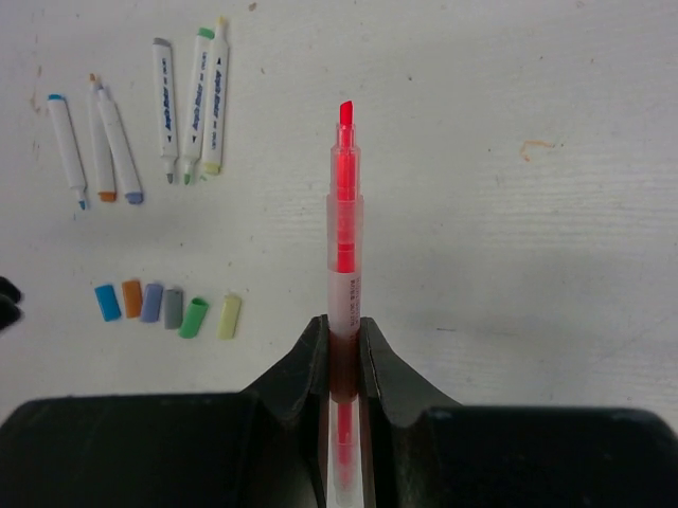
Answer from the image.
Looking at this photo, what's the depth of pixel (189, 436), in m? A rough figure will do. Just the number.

0.03

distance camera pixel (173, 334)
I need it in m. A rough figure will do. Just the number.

0.33

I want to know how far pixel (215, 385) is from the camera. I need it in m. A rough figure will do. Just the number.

0.31

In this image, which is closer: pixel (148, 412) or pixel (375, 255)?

pixel (148, 412)

